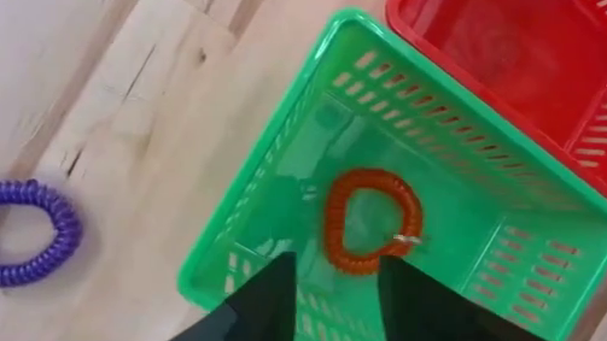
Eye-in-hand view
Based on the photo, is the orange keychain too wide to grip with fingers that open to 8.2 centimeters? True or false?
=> false
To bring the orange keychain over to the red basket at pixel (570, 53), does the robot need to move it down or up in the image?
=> up
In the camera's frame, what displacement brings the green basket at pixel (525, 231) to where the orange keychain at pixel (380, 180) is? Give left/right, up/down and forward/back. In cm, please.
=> 7.6 centimeters left; 2.6 centimeters up; 1.1 centimeters back
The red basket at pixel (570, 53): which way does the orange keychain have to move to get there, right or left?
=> right
